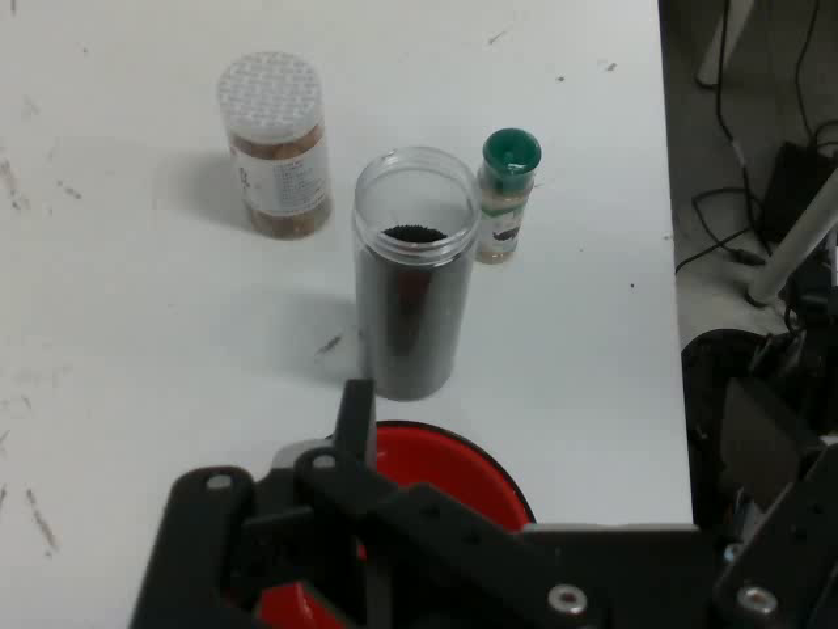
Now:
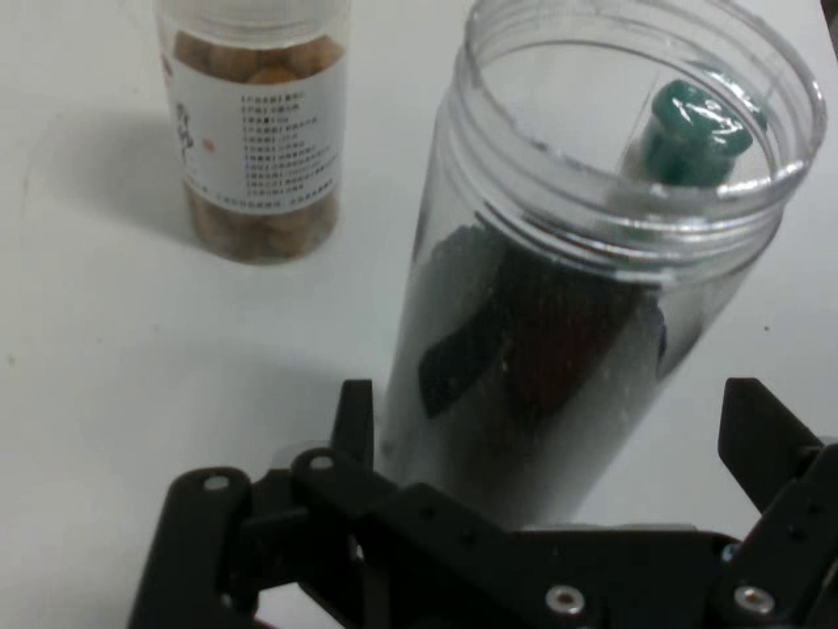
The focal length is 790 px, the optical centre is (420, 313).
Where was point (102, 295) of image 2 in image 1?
[207, 265]
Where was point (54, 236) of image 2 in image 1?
[175, 234]
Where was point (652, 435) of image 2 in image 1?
[509, 319]
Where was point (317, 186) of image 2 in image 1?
[317, 198]
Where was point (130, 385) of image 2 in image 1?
[230, 313]
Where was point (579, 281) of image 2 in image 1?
[406, 271]
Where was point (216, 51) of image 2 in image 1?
[258, 146]
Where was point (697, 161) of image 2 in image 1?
[506, 180]
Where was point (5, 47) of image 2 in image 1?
[120, 112]
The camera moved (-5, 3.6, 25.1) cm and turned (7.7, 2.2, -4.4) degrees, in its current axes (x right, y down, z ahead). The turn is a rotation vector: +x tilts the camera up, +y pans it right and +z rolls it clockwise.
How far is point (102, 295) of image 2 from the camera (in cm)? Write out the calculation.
Match in image 1: (207, 265)
Lens distortion: small
With the camera's turn undone = (207, 265) rotated by (-7.7, -2.2, 4.4) degrees = (174, 354)
Parallax in x = 174 - 102 = 72 px
Pixels from centre = 174 - 420 = -246 px
Depth = (focal length × move right - pixels from centre × move ahead) / parallax = (790 × (-5) - (-246) × 25.1) / 72 = (-3950 - (-6174.6)) / 72 = 2224.6 / 72 = 30.9 cm
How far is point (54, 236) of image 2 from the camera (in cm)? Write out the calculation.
Match in image 1: (175, 234)
Lens distortion: small
With the camera's turn undone = (175, 234) rotated by (-7.7, -2.2, 4.4) degrees = (146, 320)
Parallax in x = 146 - 54 = 92 px
Pixels from centre = 146 - 420 = -274 px
Depth = (focal length × move right - pixels from centre × move ahead) / parallax = (790 × (-5) - (-274) × 25.1) / 92 = (-3950 - (-6877.4)) / 92 = 2927.4 / 92 = 31.8 cm
